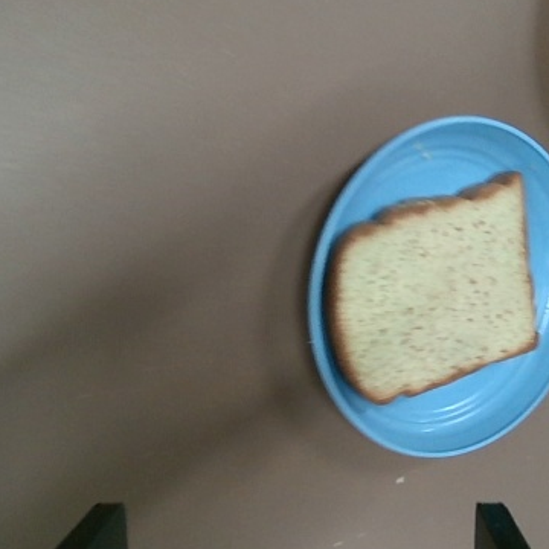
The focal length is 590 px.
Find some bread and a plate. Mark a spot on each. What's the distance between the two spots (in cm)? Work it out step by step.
Bread: pixel (429, 285), depth ~ 33.2 cm
Plate: pixel (452, 154), depth ~ 34.5 cm
Difference in the image plane ~ 7.8 cm
Depth difference = 34.5 - 33.2 = 1.3 cm
Distance = sqrt(difference in the image plane**2 + depth difference**2) = sqrt(7.8**2 + 1.3**2) = 7.9 cm
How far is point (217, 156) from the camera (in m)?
0.29
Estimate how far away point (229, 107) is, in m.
0.29
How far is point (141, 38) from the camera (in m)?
0.27
